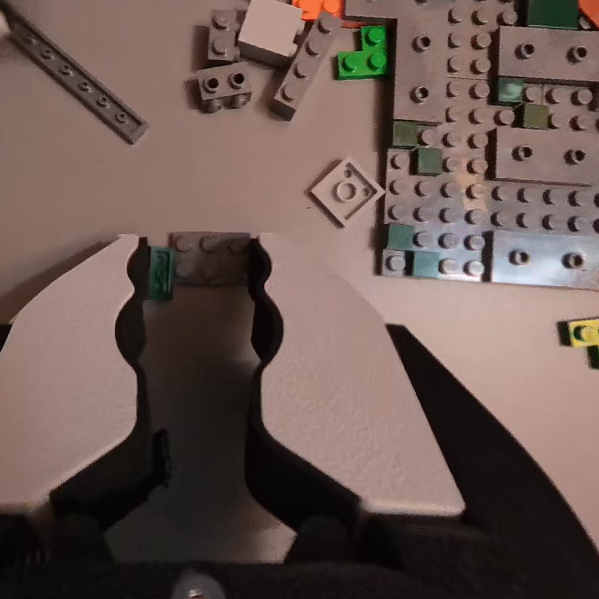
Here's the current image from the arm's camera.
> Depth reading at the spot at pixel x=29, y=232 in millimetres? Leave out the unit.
135
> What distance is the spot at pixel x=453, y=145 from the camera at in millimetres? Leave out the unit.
159
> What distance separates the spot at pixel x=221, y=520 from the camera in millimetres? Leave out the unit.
148
